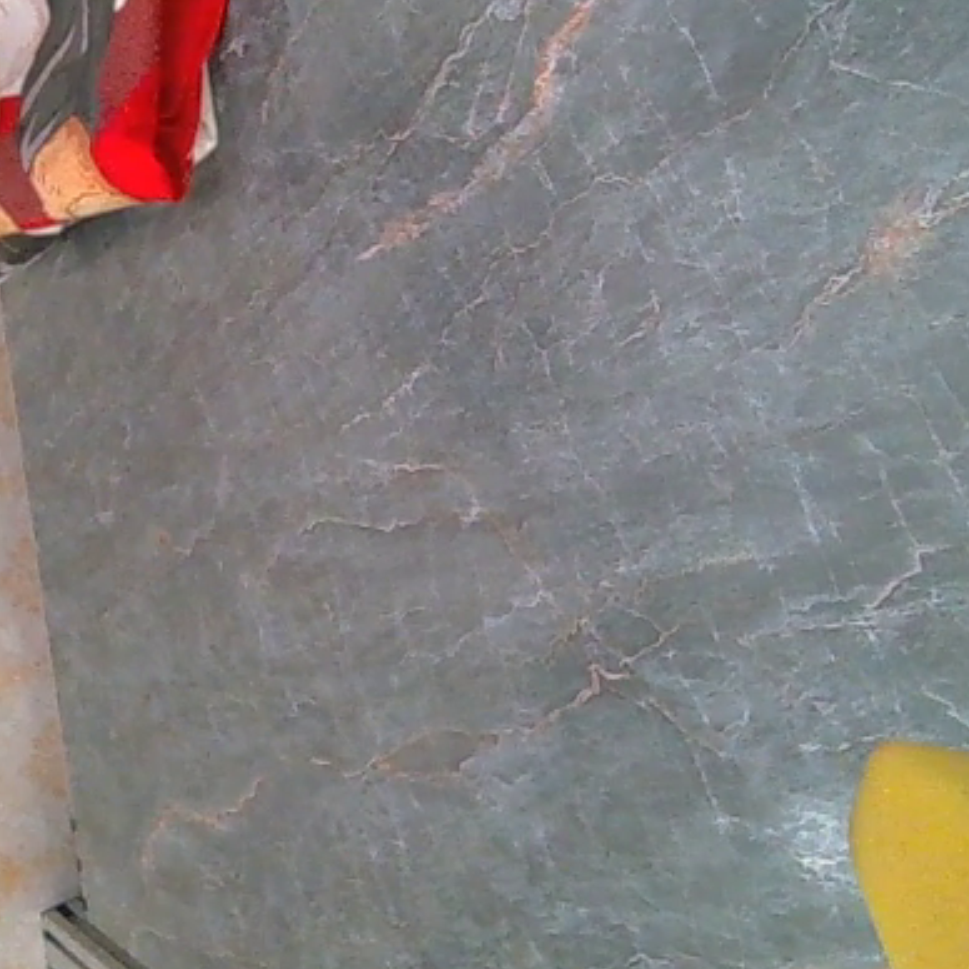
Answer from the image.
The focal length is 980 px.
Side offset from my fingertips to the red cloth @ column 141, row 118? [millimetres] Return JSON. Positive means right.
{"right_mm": -84}

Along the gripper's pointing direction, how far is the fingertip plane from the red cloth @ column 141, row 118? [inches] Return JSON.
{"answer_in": 12.4}

